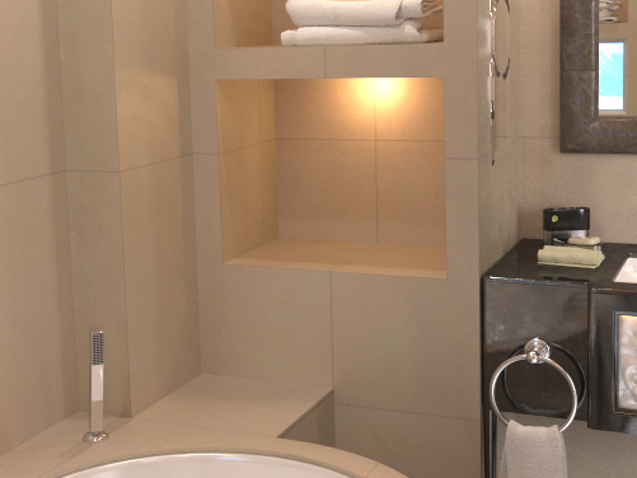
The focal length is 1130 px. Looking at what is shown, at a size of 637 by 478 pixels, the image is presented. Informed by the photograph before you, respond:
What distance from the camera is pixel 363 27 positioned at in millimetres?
2775

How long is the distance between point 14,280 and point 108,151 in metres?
0.37

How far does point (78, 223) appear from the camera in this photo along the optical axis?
2688 millimetres

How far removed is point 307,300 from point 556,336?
63cm

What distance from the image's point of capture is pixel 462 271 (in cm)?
275

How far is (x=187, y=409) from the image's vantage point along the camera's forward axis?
278 centimetres

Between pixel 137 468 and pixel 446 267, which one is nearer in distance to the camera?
pixel 137 468

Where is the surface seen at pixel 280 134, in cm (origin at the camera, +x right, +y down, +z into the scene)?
(-11, -30, 326)

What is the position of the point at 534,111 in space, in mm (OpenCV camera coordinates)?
(588, -350, 3110)

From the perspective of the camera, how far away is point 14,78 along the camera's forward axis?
247 centimetres

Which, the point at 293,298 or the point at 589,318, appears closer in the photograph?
the point at 589,318

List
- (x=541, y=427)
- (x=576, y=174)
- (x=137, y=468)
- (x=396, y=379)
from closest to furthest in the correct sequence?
(x=137, y=468) → (x=541, y=427) → (x=396, y=379) → (x=576, y=174)

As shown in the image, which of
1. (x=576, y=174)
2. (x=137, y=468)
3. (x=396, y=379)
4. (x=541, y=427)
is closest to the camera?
(x=137, y=468)

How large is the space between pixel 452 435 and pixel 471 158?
69cm

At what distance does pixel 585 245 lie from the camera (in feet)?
9.52

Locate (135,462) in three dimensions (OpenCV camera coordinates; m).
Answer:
(-0.41, 0.49, 2.50)

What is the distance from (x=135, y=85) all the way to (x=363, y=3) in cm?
60

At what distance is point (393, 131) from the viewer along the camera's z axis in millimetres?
3137

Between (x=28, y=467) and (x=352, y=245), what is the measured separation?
1.14m

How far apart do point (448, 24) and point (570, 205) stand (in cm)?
73

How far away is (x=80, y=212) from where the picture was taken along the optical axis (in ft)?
8.80

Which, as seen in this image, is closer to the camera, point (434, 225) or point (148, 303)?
point (148, 303)

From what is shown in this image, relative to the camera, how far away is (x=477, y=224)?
2.71m
